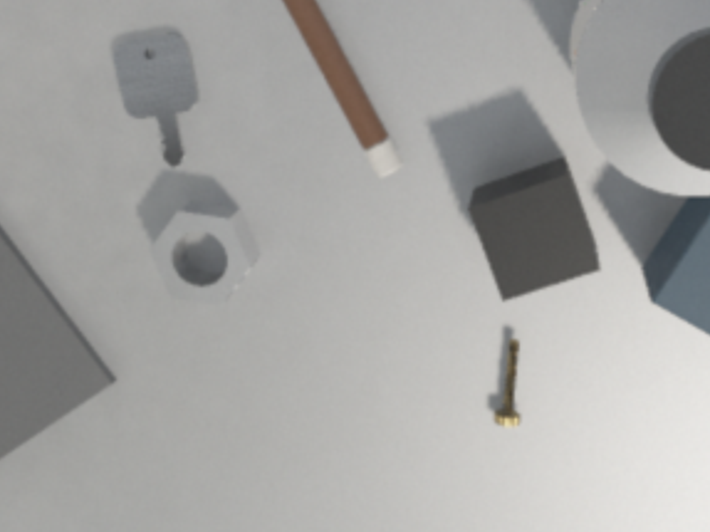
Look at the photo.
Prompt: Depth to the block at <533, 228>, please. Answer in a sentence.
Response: The depth of the block at <533, 228> is 384 mm.

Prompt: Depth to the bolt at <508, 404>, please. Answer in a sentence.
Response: The depth of the bolt at <508, 404> is 430 mm.

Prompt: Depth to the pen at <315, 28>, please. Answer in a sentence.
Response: The depth of the pen at <315, 28> is 401 mm.

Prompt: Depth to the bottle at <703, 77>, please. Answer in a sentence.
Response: The depth of the bottle at <703, 77> is 254 mm.

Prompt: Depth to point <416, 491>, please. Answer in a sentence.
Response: The depth of point <416, 491> is 452 mm.

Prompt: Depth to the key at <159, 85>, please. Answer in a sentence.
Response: The depth of the key at <159, 85> is 421 mm.

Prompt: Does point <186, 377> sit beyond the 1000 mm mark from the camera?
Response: no

